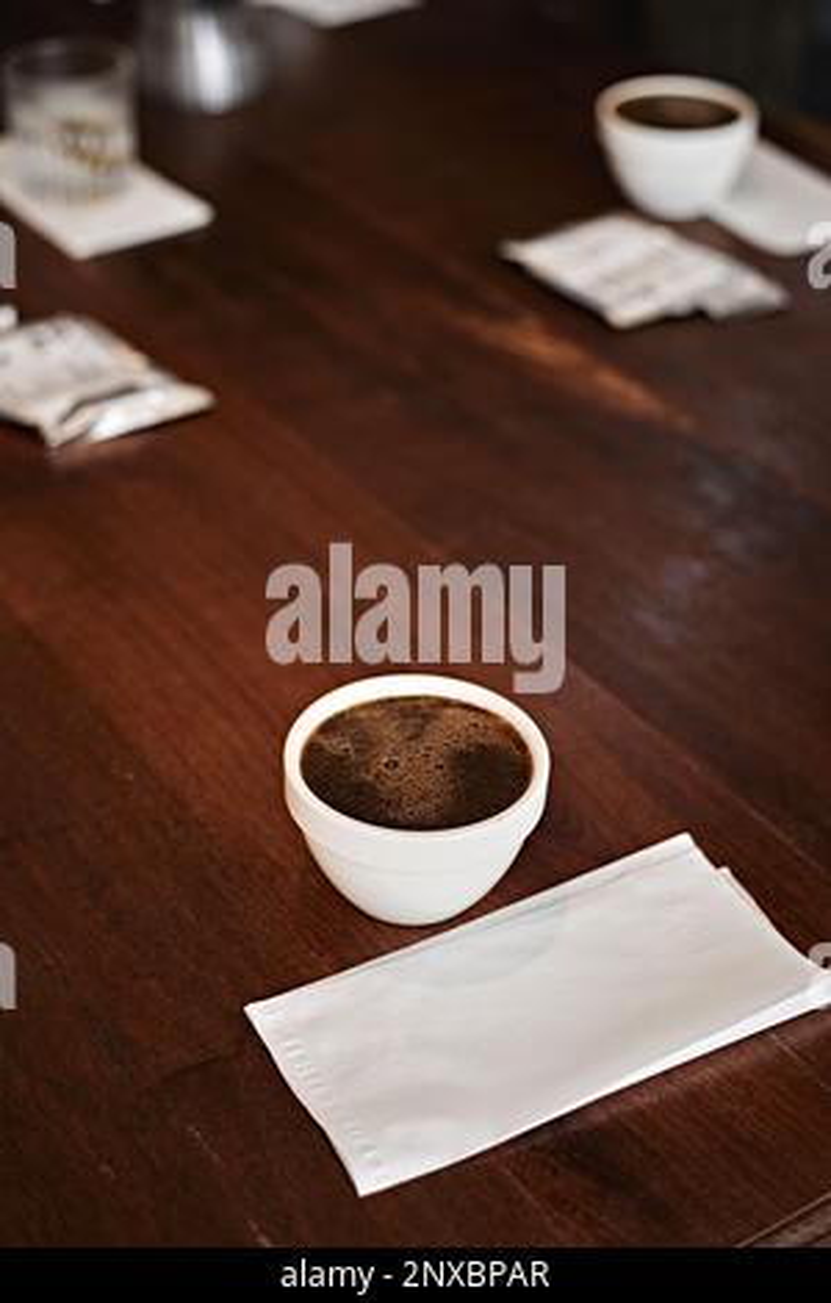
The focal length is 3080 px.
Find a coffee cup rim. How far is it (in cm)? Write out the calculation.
Position in the image: (411, 688)
Opposite edges: (283, 755), (549, 752)
Size in pixels = sqrt((549 - 283)**2 + (755 - 752)**2) = 266 px
True size ~ 9.8 cm
Depth = focal length * true size / size in pixels = 3080 * 9.8 / 266 = 113.5 cm
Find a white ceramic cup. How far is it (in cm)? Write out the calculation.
Position in the image: (408, 852)
Opposite edges: (283, 766), (513, 858)
Size in pixels = sqrt((513 - 283)**2 + (858 - 766)**2) = 248 px
True size ~ 8.7 cm
Depth = focal length * true size / size in pixels = 3080 * 8.7 / 248 = 108.0 cm
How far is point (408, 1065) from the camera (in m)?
1.06
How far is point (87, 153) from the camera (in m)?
1.69
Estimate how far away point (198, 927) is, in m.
1.12
